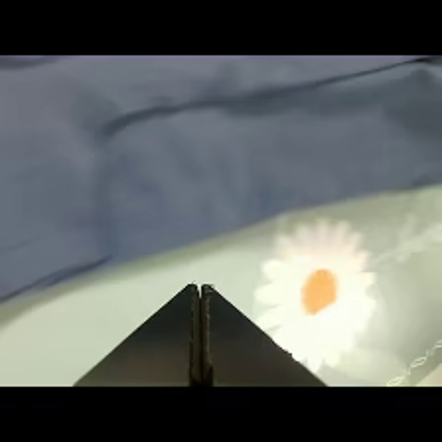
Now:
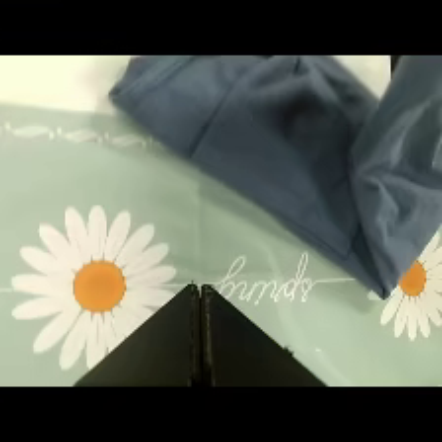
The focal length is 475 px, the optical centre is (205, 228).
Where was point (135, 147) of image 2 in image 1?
out of view
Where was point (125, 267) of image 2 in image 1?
out of view
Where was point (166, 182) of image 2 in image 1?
out of view
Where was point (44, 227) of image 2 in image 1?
out of view
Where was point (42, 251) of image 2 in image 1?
out of view
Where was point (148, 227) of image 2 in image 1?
out of view
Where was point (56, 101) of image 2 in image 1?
out of view
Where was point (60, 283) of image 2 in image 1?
out of view
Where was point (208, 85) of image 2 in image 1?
out of view
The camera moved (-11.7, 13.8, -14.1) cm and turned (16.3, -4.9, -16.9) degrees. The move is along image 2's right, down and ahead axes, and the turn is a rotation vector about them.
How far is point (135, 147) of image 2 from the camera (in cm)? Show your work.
Match in image 1: out of view, so can't triangulate
Estimated depth ≈ 36.7 cm
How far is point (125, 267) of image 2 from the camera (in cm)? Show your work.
Match in image 1: out of view, so can't triangulate
Estimated depth ≈ 35.4 cm
